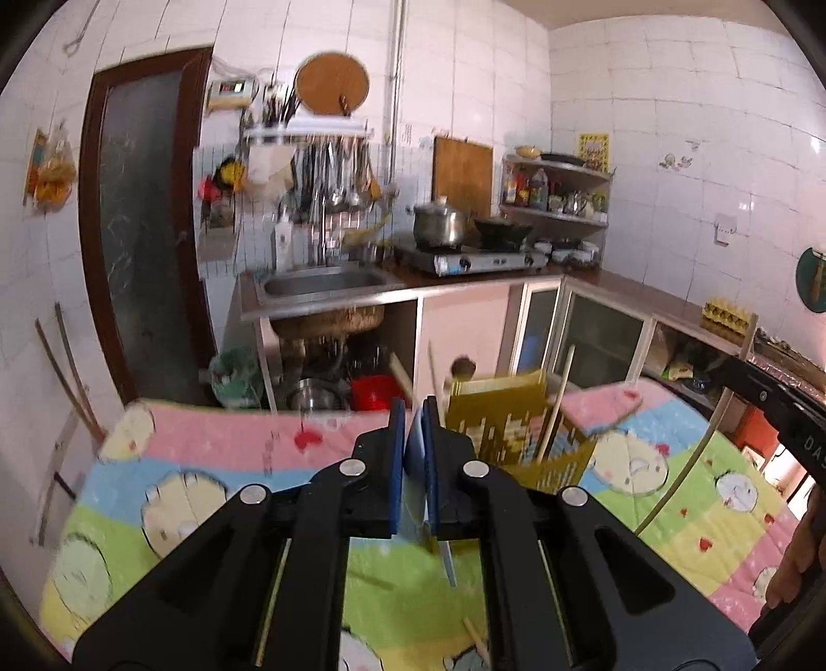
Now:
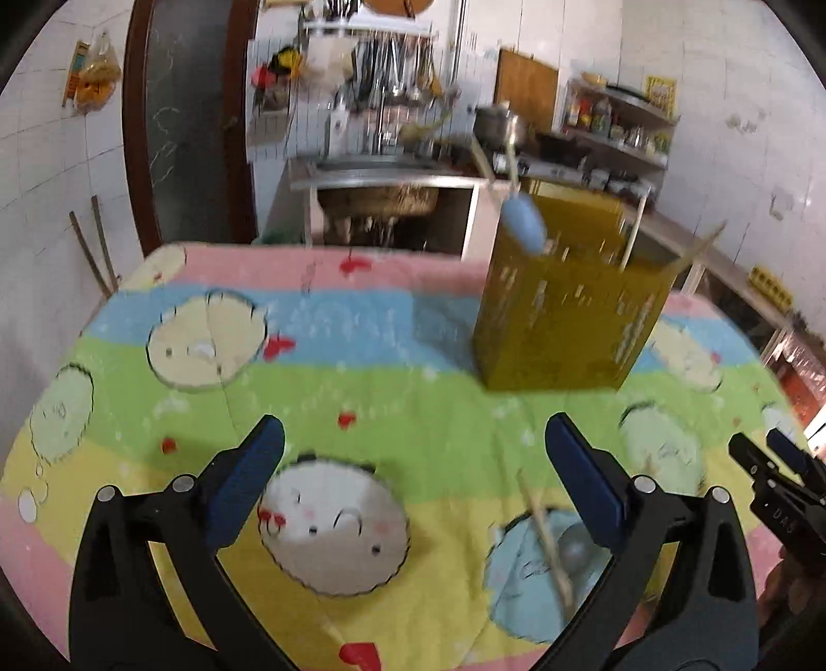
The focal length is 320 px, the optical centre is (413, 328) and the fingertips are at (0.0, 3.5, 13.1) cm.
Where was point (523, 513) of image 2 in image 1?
[468, 647]
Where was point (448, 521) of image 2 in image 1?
[411, 658]
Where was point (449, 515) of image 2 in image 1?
[411, 654]
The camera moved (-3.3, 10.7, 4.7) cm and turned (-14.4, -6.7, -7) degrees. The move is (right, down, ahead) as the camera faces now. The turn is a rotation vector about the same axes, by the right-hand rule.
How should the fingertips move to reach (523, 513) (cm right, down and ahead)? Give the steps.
Match in image 1: (468, 647)
Lens distortion: too large to triangulate
Depth by eye: about 17.8 cm
Right of the camera: about 7.4 cm
Down from the camera: about 12.3 cm
Offset = (right, down, depth) - fingertips = (7.4, 12.3, 17.8) - (0.0, 3.5, 13.1) = (7.4, 8.8, 4.7) cm
Between the fingers? no
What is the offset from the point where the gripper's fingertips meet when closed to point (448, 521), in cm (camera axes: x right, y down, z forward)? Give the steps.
Match in image 1: (411, 658)
Lens distortion: too large to triangulate
Depth by eye: about 17.4 cm
Right of the camera: about 2.2 cm
Down from the camera: about 12.1 cm
Offset = (right, down, depth) - fingertips = (2.2, 12.1, 17.4) - (0.0, 3.5, 13.1) = (2.2, 8.6, 4.3) cm
Between the fingers? no
